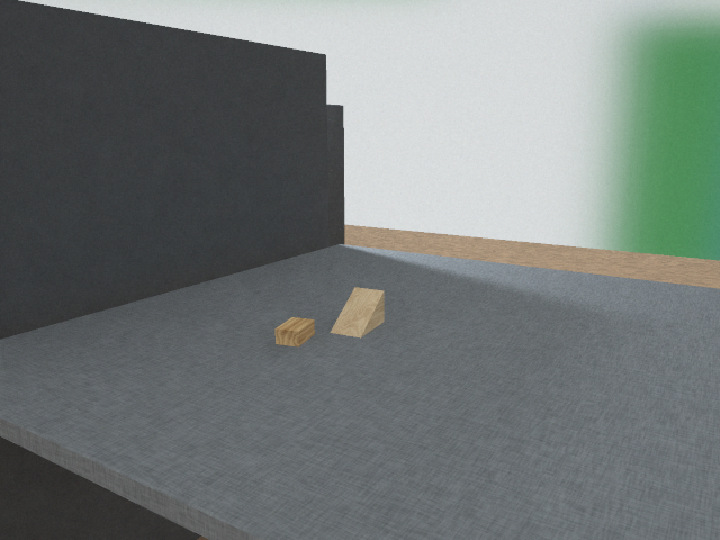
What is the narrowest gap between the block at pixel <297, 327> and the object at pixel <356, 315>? 2.6 cm
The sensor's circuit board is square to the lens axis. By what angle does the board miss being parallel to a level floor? 77°
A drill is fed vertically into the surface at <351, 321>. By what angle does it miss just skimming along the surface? 59°
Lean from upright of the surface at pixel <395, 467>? 90°
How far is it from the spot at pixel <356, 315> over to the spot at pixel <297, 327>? 11.7 cm
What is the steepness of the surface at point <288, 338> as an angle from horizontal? 90°
